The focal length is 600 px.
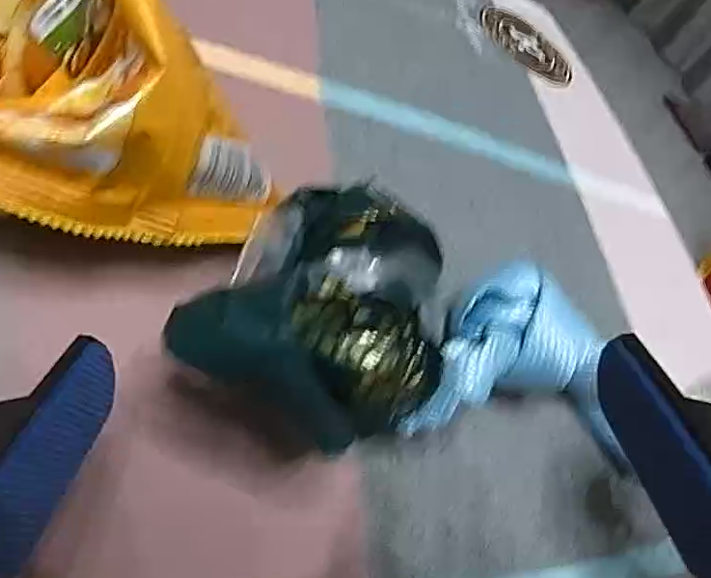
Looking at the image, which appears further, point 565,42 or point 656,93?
point 656,93

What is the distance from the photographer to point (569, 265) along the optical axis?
0.27m

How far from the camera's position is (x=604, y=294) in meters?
0.27

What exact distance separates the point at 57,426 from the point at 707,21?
2659mm

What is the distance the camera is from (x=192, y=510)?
5.54 inches

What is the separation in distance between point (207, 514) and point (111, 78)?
4.45 inches

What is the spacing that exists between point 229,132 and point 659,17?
270.4 centimetres

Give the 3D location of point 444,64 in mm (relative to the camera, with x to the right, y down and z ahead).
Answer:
(50, -125, 313)

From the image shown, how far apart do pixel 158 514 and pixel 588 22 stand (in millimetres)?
2239

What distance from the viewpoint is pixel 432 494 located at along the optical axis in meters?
0.17

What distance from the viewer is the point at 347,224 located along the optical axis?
0.487ft

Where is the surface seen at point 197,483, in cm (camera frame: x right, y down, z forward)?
(-4.0, 5.2, 14.5)

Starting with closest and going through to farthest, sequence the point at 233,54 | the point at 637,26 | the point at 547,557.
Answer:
the point at 547,557
the point at 233,54
the point at 637,26

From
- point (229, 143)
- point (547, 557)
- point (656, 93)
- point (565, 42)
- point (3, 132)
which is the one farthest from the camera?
point (656, 93)

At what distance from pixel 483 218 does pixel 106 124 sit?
0.575 ft

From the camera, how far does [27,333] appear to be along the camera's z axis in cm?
14.0

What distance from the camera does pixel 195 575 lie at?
0.13m

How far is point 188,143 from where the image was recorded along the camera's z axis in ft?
0.46

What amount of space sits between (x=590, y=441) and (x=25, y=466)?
0.20 meters

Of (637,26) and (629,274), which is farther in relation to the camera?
(637,26)

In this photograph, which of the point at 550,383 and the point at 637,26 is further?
the point at 637,26

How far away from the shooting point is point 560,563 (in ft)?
0.59

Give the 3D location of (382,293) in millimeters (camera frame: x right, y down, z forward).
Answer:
(7, 1, 148)
